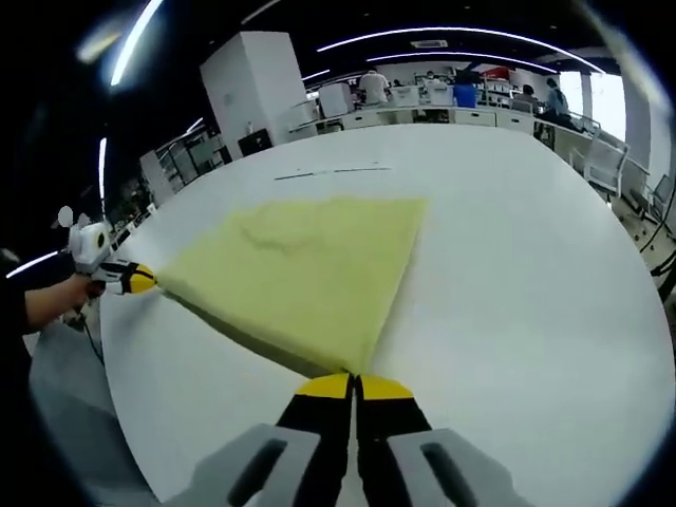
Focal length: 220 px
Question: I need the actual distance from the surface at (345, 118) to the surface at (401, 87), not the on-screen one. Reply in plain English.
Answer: Straight-line distance, the surface at (345, 118) to the surface at (401, 87): 69.4 cm.

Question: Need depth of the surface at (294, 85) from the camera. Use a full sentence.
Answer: Looking through the camera, the surface at (294, 85) is about 233.5 cm away.

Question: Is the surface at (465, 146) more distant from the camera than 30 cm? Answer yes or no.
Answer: Yes.

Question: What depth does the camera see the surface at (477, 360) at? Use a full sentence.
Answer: From where the picture was taken, the surface at (477, 360) is about 11.0 cm away.

